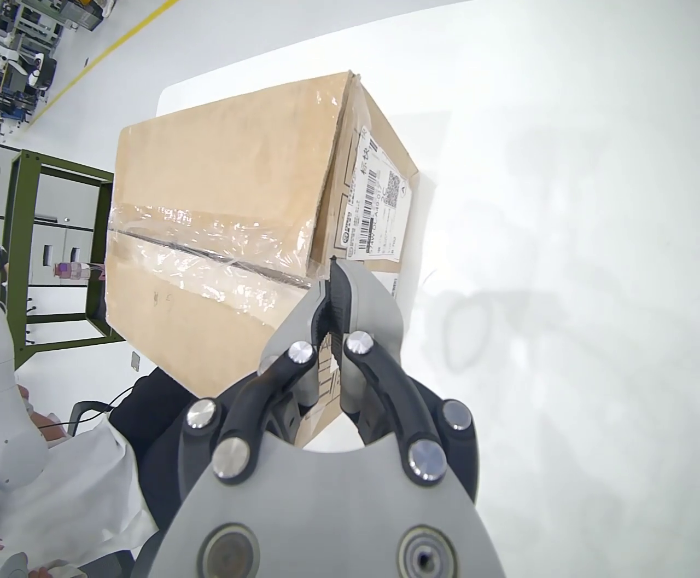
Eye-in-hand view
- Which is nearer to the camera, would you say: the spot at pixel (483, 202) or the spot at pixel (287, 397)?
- That's the spot at pixel (287, 397).
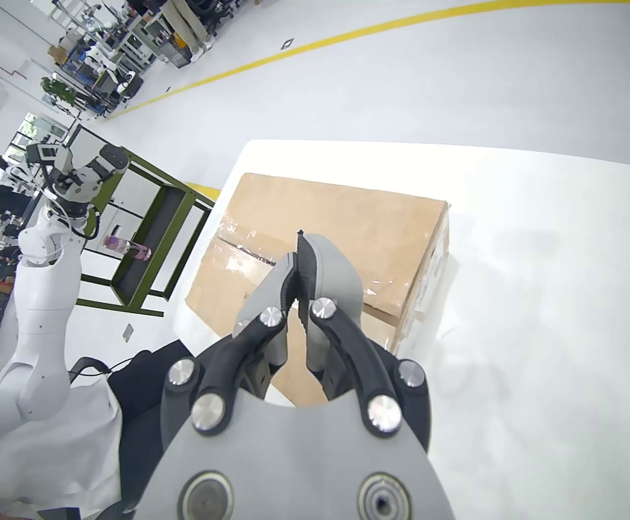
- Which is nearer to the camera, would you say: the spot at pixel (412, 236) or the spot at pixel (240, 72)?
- That's the spot at pixel (412, 236).
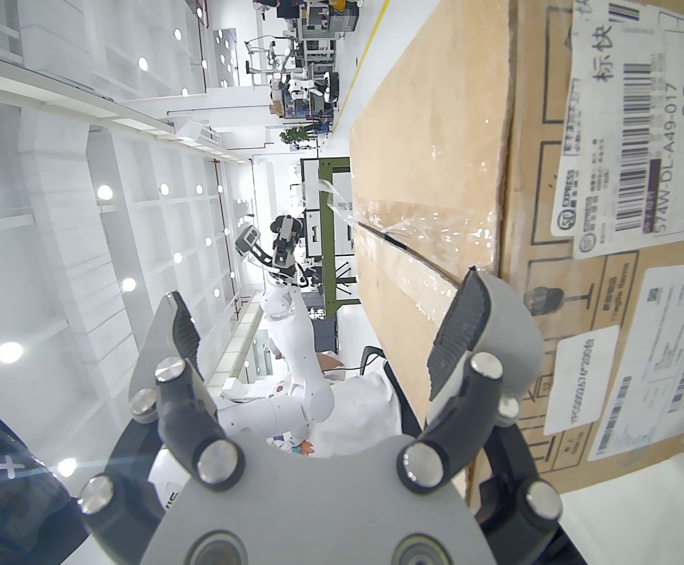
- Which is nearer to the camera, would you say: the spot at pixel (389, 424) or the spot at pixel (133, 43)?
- That's the spot at pixel (389, 424).
